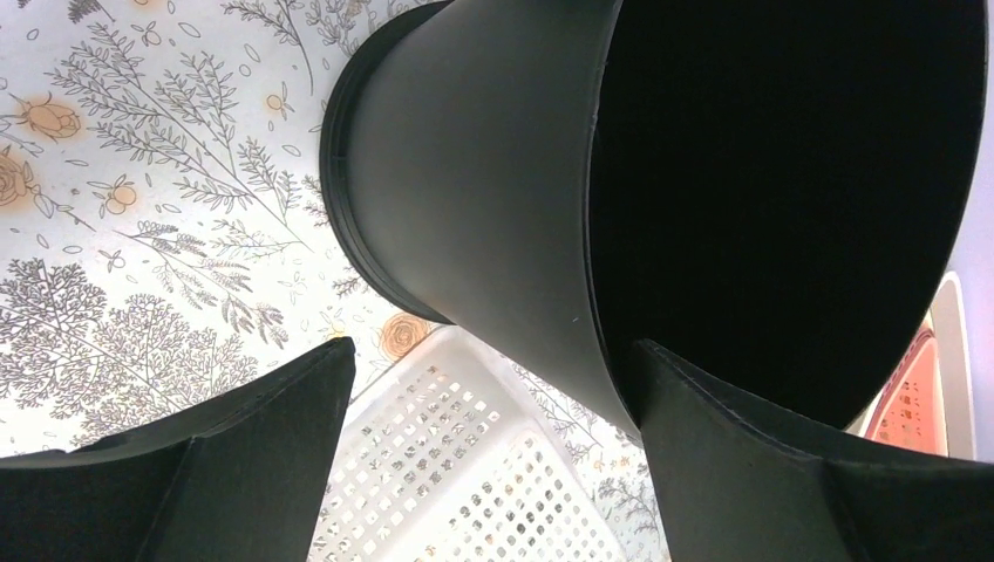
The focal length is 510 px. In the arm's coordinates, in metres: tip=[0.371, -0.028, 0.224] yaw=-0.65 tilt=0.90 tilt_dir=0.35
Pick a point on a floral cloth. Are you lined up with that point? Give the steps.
Floral cloth: pixel (181, 280)
Going straight down, the gripper lands at: (306, 273)
Error right in the image ≈ -0.070 m
Error up in the image ≈ 0.002 m
Image right, in the arm's axes = (cos(yaw), sin(yaw)) = (cos(-0.65), sin(-0.65)) = (0.796, -0.605)
Image up, in the arm's axes = (-sin(yaw), cos(yaw)) = (0.605, 0.796)
Move = error right · image right + error up · image up = -0.070 · (0.796, -0.605) + 0.002 · (0.605, 0.796) = (-0.055, 0.044) m
Goal = tip + move = (0.371, -0.028) + (-0.055, 0.044) = (0.316, 0.016) m
Length of the move = √((-0.055)² + 0.044²) = 0.070 m
Lined up (within 0.02 m)? 0.070 ≥ 0.02, so no
